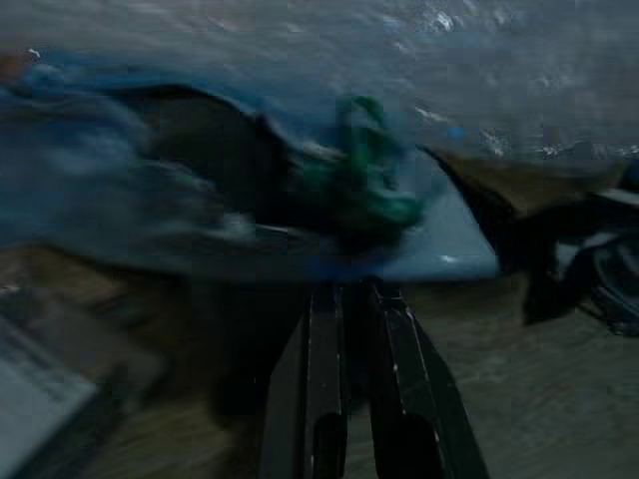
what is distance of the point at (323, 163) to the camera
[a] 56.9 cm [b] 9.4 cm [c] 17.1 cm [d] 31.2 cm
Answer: [b]
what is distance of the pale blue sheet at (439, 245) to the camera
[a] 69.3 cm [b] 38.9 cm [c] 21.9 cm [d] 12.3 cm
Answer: [d]
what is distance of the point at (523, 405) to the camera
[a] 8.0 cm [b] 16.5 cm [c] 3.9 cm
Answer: [b]
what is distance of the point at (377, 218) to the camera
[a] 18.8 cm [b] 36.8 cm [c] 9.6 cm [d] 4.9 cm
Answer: [c]
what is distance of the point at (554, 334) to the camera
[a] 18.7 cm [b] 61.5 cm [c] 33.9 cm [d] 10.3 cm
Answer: [a]
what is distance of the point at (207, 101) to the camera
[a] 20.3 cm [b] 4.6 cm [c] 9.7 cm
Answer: [c]
